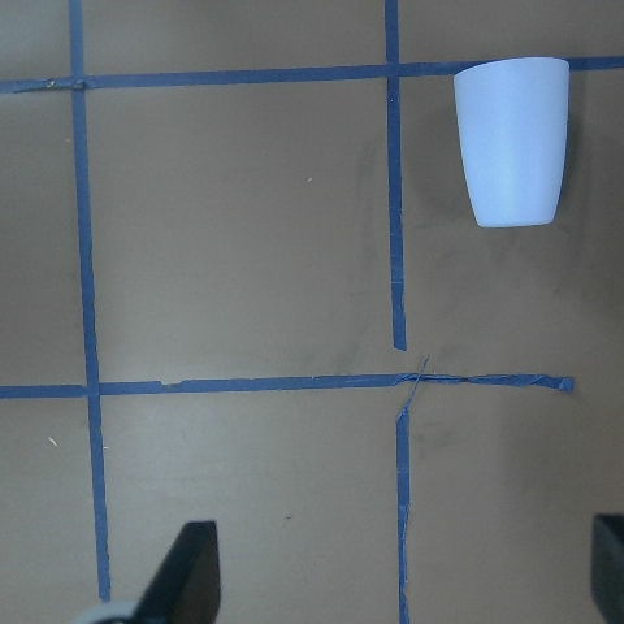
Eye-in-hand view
[INFO] three-part end effector move to the pale blue-white cup: right 9 cm, up 17 cm, forward 26 cm
